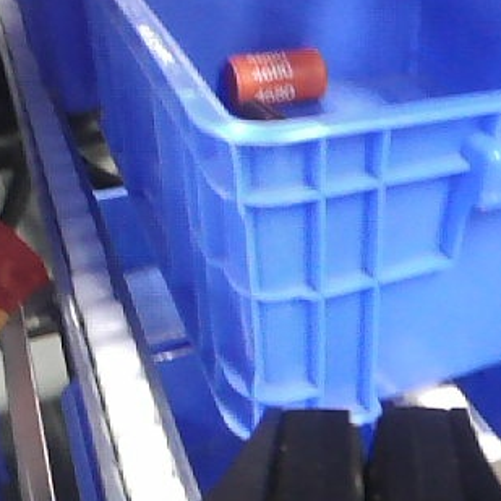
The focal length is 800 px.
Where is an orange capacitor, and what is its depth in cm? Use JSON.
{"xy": [266, 77], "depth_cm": 67.0}
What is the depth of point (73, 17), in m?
0.66
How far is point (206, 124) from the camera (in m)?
0.30
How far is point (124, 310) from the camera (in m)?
0.45
